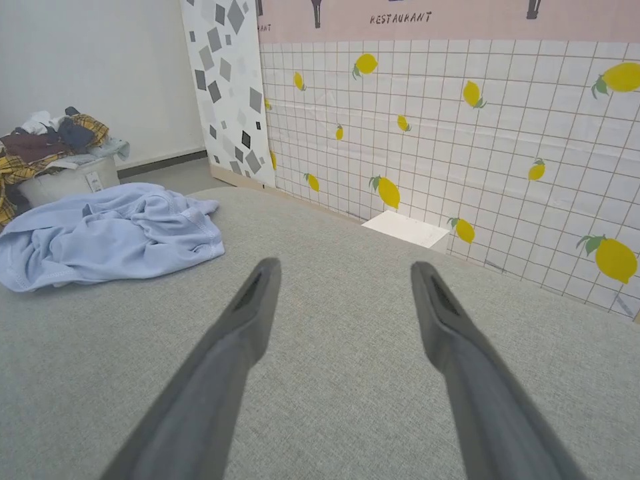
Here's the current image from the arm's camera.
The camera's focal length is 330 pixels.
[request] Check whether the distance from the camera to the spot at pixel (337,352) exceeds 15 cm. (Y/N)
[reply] Y
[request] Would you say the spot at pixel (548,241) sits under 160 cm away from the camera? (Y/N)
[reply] Y
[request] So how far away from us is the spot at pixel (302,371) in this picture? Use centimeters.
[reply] 27 cm
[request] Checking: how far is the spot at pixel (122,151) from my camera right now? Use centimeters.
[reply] 146 cm
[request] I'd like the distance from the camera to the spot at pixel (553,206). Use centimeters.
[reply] 73 cm
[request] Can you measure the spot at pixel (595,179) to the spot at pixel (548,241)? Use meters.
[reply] 0.17 m
